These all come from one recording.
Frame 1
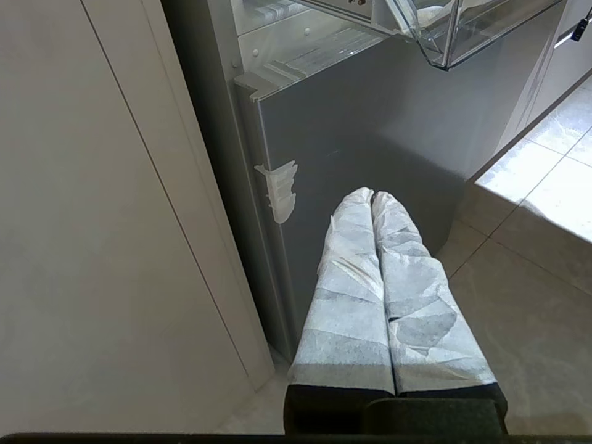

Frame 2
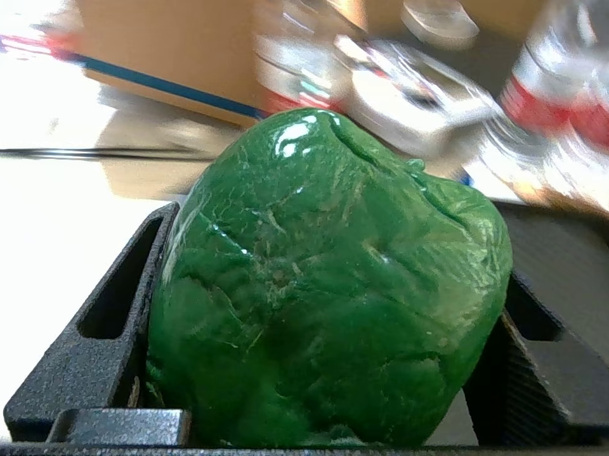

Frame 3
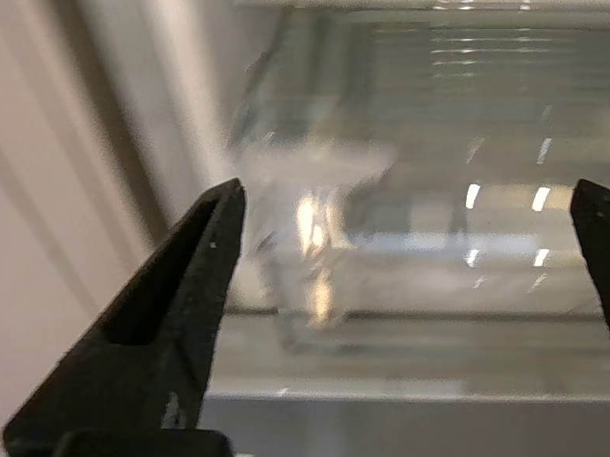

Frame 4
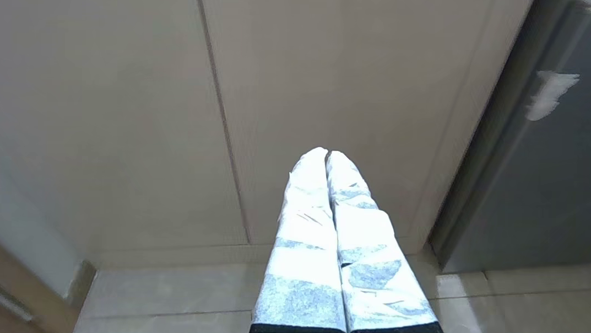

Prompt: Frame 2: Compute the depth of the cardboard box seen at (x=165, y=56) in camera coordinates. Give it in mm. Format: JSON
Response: {"value_mm": 450}

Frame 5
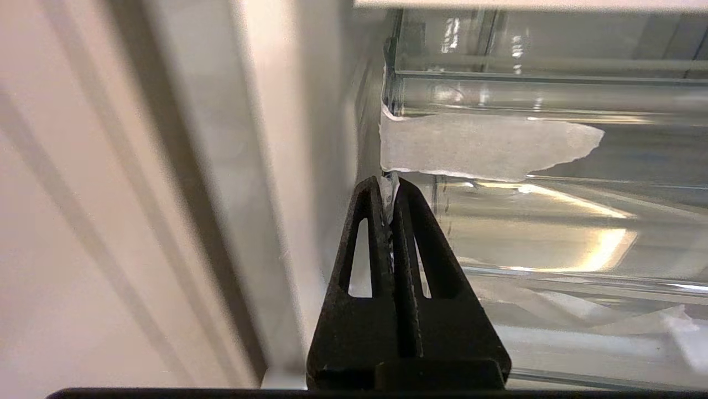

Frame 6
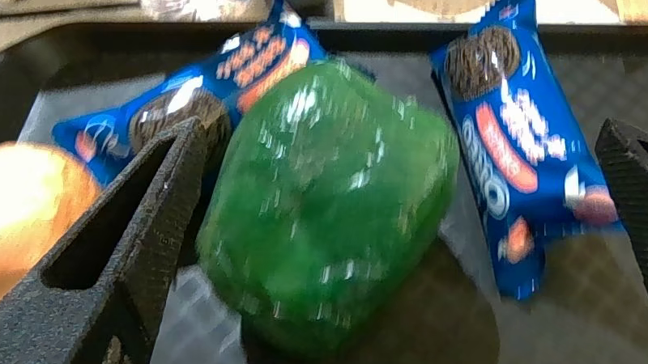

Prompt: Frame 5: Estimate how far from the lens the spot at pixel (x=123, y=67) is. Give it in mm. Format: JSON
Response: {"value_mm": 171}

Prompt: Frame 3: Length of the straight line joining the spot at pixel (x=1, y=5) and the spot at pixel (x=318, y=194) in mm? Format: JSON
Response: {"value_mm": 201}

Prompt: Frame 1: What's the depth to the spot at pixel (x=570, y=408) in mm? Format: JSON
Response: {"value_mm": 943}

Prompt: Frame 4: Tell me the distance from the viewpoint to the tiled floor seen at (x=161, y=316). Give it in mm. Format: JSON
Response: {"value_mm": 1052}

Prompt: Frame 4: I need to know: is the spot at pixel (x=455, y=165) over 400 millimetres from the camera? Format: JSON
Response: {"value": true}

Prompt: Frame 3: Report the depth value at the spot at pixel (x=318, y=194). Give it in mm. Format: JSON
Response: {"value_mm": 348}

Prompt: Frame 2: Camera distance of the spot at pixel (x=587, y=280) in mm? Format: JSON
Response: {"value_mm": 368}

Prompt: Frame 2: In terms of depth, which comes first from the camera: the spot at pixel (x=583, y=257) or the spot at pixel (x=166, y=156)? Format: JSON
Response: {"value": "spot at pixel (x=583, y=257)"}

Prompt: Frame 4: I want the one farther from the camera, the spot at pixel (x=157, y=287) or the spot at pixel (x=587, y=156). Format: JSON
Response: {"value": "spot at pixel (x=157, y=287)"}

